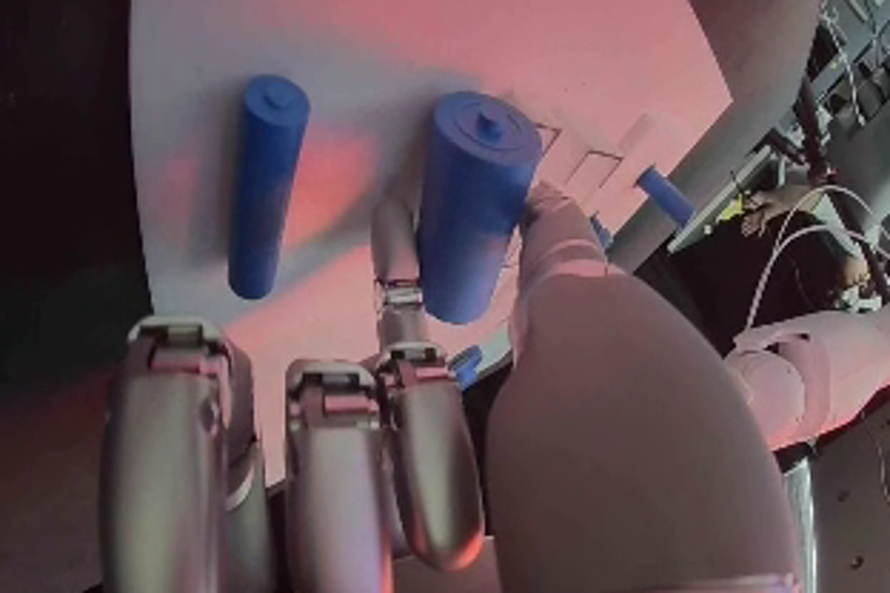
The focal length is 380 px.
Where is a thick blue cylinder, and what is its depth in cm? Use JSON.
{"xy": [275, 115], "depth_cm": 6.4}
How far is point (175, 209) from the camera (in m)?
0.075
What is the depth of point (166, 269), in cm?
8.4
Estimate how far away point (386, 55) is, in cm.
8.4
